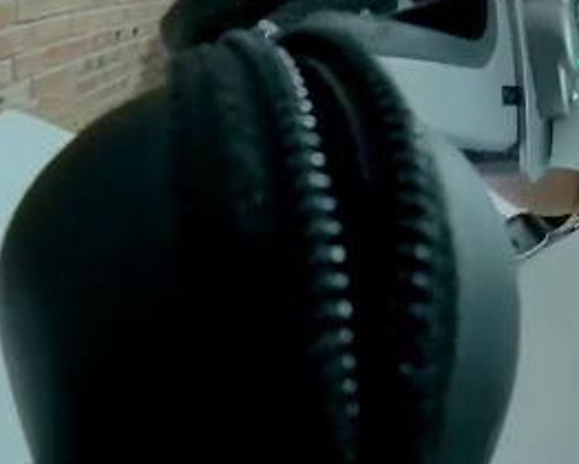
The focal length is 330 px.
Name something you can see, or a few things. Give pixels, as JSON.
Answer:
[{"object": "black glasses case", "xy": [239, 381]}, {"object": "zipper", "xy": [343, 272]}]

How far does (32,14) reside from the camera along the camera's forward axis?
0.466 metres

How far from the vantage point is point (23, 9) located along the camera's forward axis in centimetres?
43.8

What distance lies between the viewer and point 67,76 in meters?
0.674

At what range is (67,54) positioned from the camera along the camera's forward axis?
0.635m

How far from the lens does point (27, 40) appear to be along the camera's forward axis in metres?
0.489

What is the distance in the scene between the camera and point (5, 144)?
403 mm
